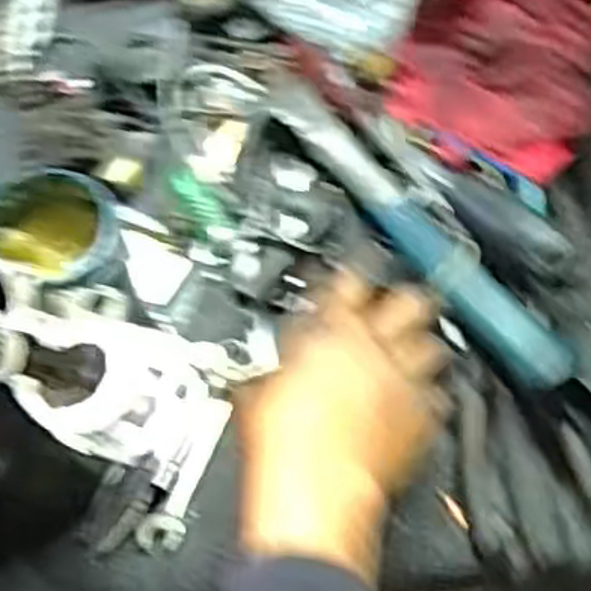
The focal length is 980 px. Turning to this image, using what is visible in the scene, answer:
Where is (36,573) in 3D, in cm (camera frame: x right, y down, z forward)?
(-15.7, 17.0, 60.5)

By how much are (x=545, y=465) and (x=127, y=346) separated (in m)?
0.26

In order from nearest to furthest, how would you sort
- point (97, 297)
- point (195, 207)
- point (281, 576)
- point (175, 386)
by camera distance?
point (281, 576), point (97, 297), point (175, 386), point (195, 207)

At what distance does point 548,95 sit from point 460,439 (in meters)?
0.23

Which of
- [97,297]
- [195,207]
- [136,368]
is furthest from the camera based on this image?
[195,207]

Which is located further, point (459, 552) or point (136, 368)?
point (459, 552)

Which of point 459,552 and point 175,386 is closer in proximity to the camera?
point 459,552

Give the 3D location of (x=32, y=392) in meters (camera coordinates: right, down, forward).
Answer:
(-0.119, 0.045, 0.462)

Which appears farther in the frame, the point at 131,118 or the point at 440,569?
the point at 131,118

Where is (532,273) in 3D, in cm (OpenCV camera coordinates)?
(14.6, -1.3, 59.6)

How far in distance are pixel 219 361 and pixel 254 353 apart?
25 mm

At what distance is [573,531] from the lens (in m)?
0.56

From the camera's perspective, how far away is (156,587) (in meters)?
0.59

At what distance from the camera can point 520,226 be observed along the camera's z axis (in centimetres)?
58.8

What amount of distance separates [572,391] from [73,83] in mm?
454

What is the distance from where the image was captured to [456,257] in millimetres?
609

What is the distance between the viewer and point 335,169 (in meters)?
0.70

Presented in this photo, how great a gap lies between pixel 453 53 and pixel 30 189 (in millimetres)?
297

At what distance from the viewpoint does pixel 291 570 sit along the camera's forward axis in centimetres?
37.4

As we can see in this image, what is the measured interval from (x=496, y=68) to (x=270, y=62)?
0.645 feet

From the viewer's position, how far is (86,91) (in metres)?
0.79

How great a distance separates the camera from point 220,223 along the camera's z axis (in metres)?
0.72

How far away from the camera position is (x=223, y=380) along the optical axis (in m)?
0.65
